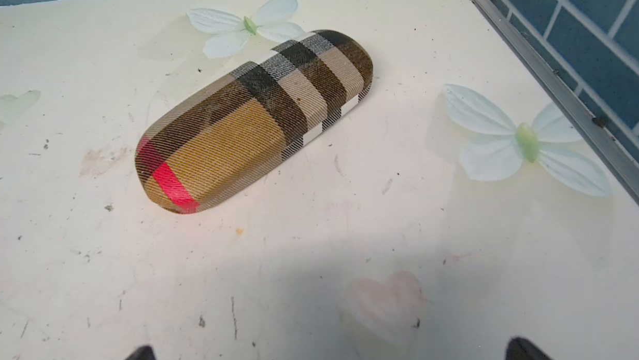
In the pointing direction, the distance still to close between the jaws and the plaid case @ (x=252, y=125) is 12 cm.
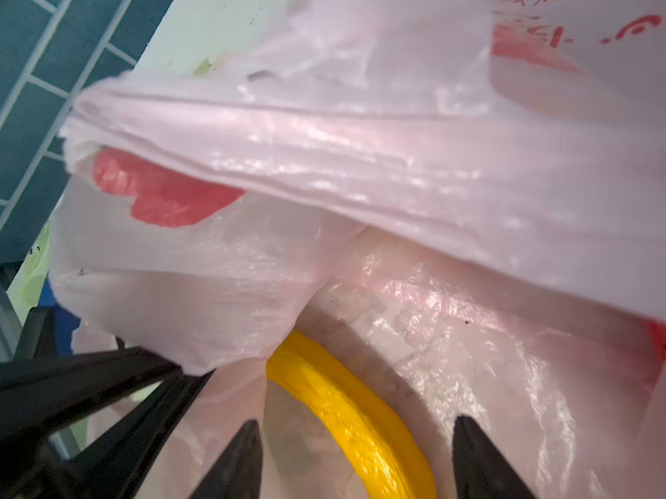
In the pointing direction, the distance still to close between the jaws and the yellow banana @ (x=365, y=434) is 5 cm.
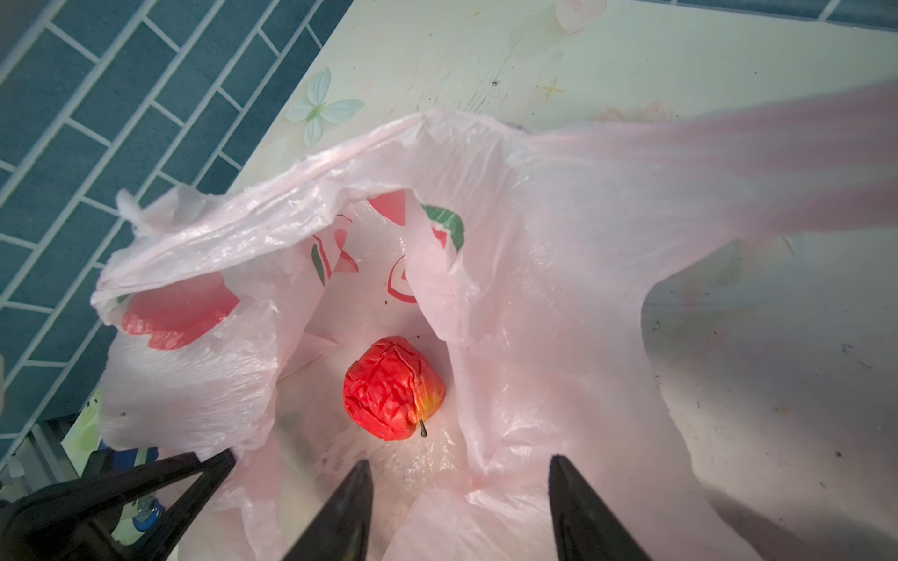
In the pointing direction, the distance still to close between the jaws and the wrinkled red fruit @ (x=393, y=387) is 11 cm.
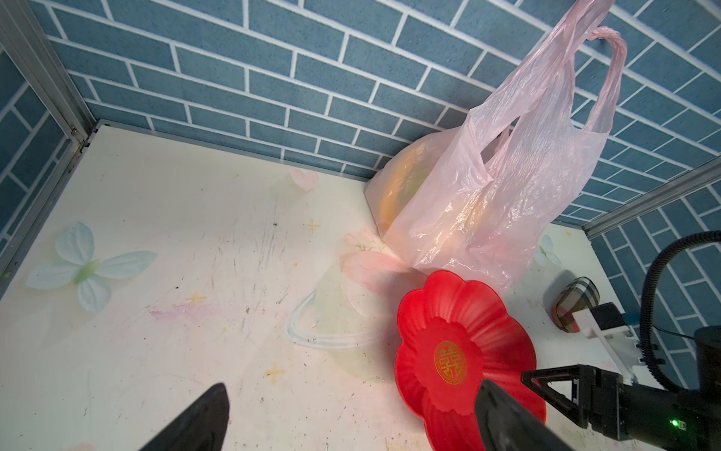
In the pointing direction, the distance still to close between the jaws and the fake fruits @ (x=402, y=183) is 37 cm.
